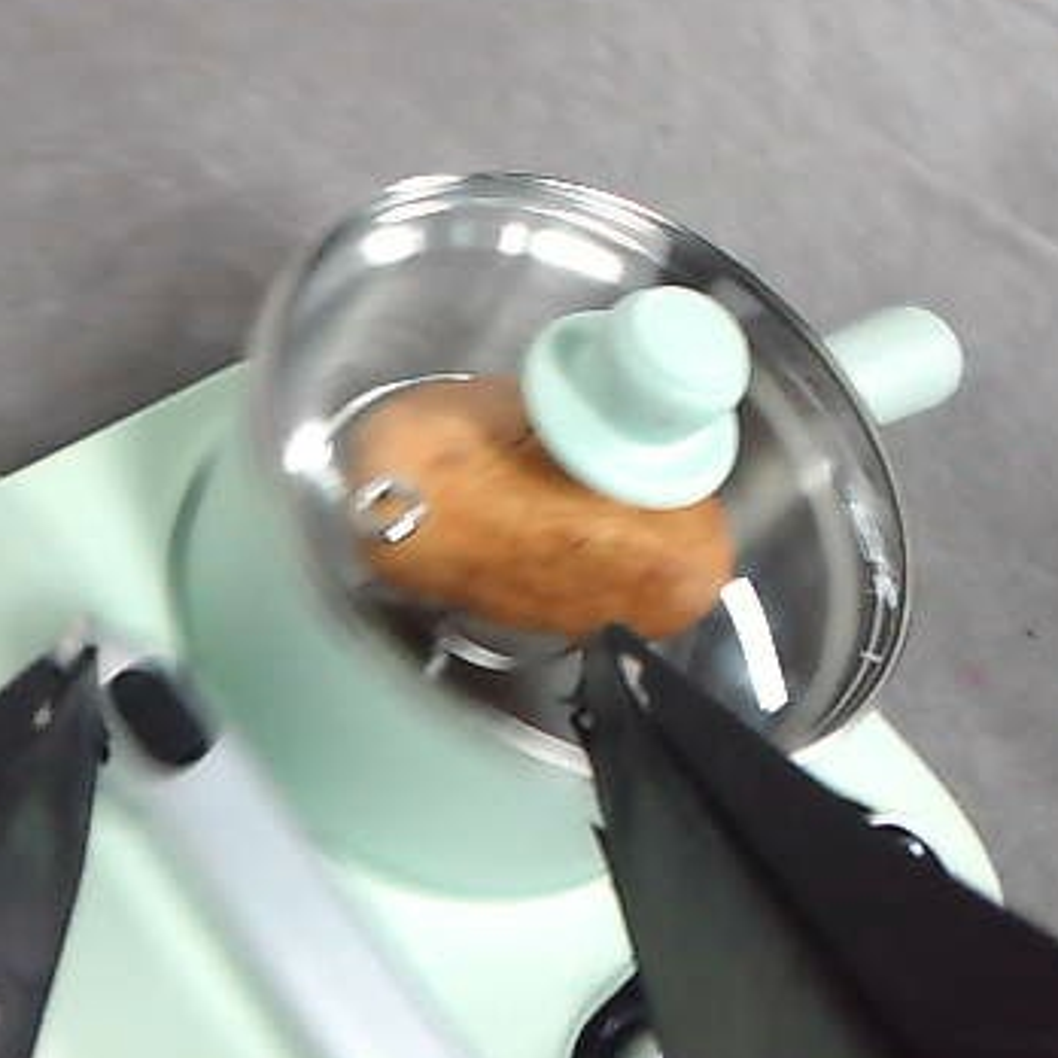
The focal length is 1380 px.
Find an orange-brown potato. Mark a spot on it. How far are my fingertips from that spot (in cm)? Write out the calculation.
Where the fingertips would meet: pixel (344, 623), depth ≈ 13.3 cm
Orange-brown potato: pixel (521, 548), depth ≈ 29.8 cm
Forward = object depth − fingertip depth = 29.8 − 13.3 = 16.5 cm
Right of the fingertips ≈ 3.8 cm
Down from the fingertips ≈ 1.7 cm
Total distance = √(forward² + right² + down²) = √(16.5² + 3.8² + 1.7²) = 17.0 cm
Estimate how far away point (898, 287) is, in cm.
60.6
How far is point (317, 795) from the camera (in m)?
0.314
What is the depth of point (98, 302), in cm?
47.0
